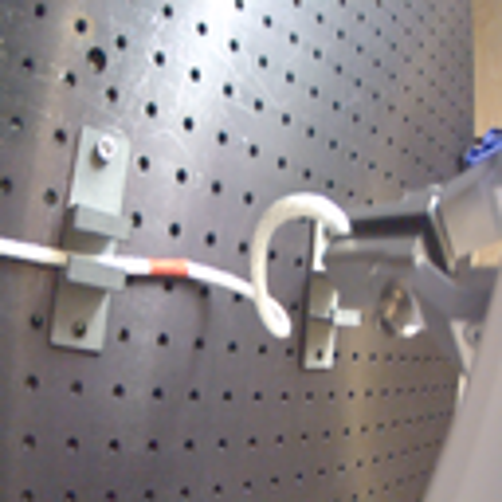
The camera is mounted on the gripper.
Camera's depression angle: 55 deg
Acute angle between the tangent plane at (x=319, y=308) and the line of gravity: 81 deg
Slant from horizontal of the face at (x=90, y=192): 1 deg
